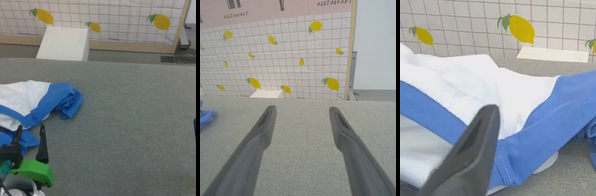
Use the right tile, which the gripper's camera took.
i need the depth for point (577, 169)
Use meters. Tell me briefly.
0.277 m, roughly.
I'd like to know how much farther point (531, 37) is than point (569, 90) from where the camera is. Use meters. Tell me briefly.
Depth difference is 0.708 m.
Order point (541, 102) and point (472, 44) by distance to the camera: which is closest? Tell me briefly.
That would be point (541, 102).
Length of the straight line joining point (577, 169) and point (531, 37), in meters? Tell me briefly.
Somewhere around 0.774 m.
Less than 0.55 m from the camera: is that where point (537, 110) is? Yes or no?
yes
